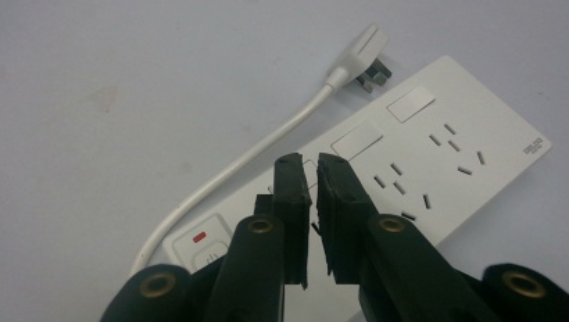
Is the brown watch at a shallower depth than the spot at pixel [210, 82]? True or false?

I can't find the brown watch in this picture.

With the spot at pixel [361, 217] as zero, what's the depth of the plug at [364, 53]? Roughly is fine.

Approx. 12 centimeters

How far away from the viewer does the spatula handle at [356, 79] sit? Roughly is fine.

I don't see any spatula handle in this image.

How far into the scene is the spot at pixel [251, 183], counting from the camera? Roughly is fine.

Approx. 17 centimeters

